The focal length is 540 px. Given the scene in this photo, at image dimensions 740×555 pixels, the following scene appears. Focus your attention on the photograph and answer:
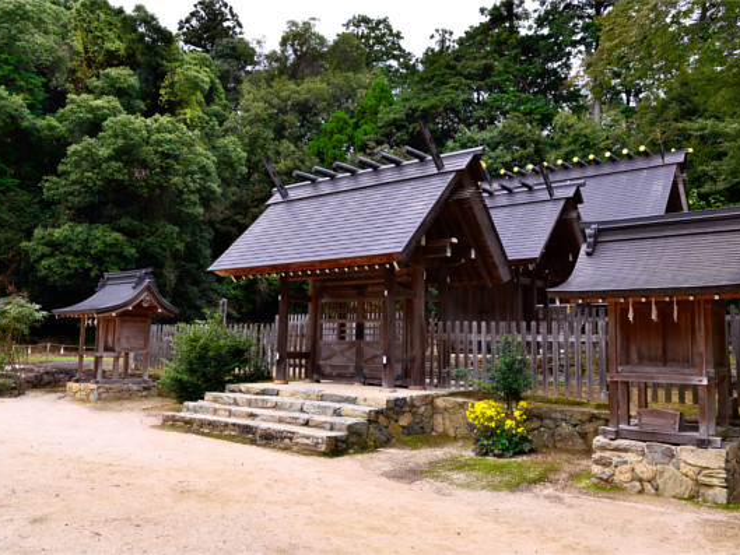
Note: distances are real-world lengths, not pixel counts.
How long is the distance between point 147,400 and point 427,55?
99.6 feet

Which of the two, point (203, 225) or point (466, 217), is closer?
point (466, 217)

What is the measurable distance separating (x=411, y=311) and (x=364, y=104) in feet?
89.5

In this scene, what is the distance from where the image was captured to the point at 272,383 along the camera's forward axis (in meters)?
12.3

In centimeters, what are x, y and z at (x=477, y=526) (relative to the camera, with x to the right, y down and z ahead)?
(106, 244, 530)

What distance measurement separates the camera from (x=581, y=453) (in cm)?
868

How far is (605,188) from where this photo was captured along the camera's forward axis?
18.6 meters

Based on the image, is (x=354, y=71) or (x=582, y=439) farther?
(x=354, y=71)

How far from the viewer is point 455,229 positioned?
39.6 ft

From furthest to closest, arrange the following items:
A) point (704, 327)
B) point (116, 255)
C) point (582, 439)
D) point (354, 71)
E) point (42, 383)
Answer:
point (354, 71) > point (116, 255) > point (42, 383) > point (582, 439) > point (704, 327)

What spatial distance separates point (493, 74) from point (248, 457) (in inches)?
1303

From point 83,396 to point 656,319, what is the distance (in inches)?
583

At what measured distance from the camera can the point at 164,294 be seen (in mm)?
27452

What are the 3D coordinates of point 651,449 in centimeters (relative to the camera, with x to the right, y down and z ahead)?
(357, 218, 679)

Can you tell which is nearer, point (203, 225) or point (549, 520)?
point (549, 520)

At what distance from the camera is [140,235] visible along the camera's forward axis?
27.1m

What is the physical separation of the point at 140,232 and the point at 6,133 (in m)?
9.33

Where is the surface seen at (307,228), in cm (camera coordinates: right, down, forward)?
(-147, -114, 1270)

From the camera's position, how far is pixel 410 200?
443 inches

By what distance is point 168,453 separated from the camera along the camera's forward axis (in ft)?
27.1

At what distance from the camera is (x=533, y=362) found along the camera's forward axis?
9649 millimetres

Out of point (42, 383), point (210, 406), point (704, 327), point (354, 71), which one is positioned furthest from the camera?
point (354, 71)

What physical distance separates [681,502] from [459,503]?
268 cm
